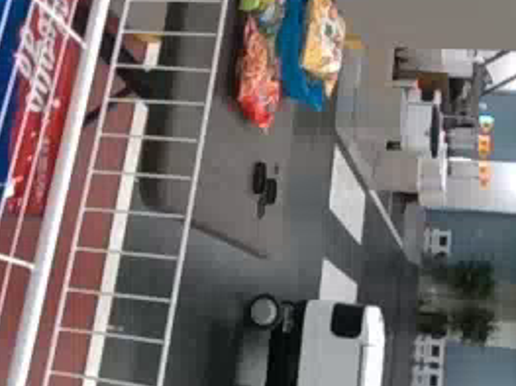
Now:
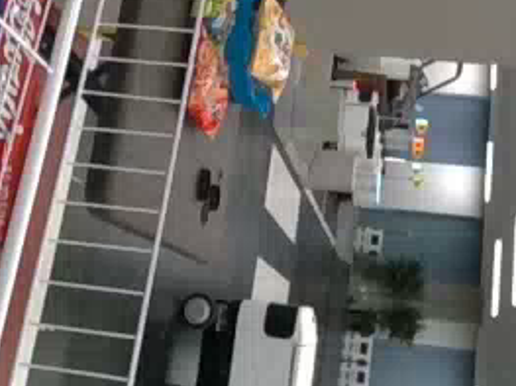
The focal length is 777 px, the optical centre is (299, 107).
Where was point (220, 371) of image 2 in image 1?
[289, 372]
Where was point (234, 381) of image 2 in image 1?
[302, 381]
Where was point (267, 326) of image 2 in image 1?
[334, 326]
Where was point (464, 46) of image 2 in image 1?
out of view
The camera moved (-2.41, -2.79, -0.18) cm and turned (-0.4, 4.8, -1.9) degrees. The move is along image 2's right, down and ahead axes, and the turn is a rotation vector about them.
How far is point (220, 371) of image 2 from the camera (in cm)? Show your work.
Same point in image 1: (289, 372)
Lens distortion: small
Corrected for the turn = (289, 372) rotated by (0.4, -4.8, 1.9) degrees = (215, 366)
Disparity in x = 215 - 220 = -5 px, too small to triangulate
Depth ≈ 420.3 cm
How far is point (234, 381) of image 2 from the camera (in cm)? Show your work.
Same point in image 1: (302, 381)
Lens distortion: small
Corrected for the turn = (302, 381) rotated by (0.4, -4.8, 1.9) degrees = (228, 375)
Disparity in x = 228 - 234 = -6 px, too small to triangulate
Depth ≈ 406.7 cm
